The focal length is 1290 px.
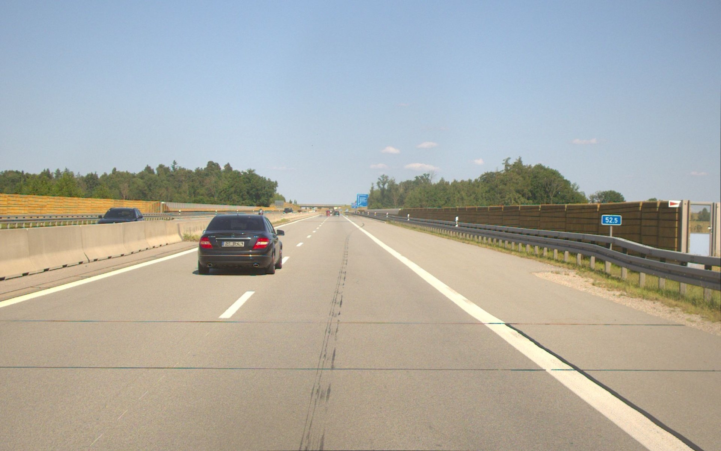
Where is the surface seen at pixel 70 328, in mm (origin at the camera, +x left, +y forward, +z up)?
(3518, 15750, -1310)

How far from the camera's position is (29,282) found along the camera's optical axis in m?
25.0

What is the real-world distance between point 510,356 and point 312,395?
365 centimetres

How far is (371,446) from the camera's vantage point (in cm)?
816

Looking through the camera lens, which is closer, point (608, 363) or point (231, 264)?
point (608, 363)

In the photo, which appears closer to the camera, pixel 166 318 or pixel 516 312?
pixel 166 318

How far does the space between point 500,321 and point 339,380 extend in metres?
6.25

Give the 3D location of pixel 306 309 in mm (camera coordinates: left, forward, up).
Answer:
(773, 19172, -1307)

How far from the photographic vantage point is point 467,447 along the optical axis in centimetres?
820

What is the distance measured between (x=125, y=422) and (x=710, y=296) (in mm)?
15622

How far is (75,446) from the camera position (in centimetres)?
808

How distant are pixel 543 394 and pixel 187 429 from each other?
3.26 metres

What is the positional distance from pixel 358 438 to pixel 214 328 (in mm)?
7730

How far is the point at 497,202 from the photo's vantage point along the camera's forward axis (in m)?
73.6

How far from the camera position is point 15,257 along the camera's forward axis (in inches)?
1041

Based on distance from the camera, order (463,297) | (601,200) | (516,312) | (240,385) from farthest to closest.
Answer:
(601,200)
(463,297)
(516,312)
(240,385)

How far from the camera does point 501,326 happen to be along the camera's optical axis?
1646 centimetres

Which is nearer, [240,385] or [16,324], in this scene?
[240,385]

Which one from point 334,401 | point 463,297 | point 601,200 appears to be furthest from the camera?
point 601,200

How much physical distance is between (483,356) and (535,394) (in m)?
2.67

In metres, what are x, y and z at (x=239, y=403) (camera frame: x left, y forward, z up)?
(0.91, 9.87, -1.39)

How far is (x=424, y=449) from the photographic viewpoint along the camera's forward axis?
26.5 ft

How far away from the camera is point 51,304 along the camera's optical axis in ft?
64.2
